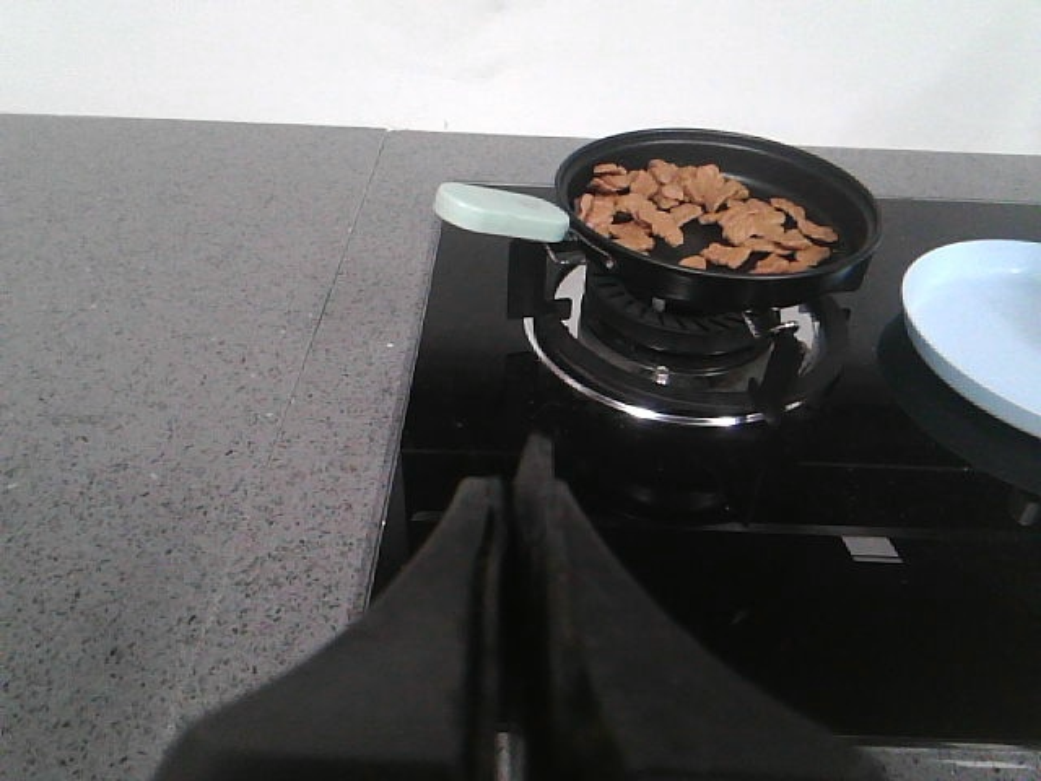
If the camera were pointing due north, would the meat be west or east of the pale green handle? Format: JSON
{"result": "east"}
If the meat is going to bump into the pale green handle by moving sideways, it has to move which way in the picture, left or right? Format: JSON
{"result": "left"}
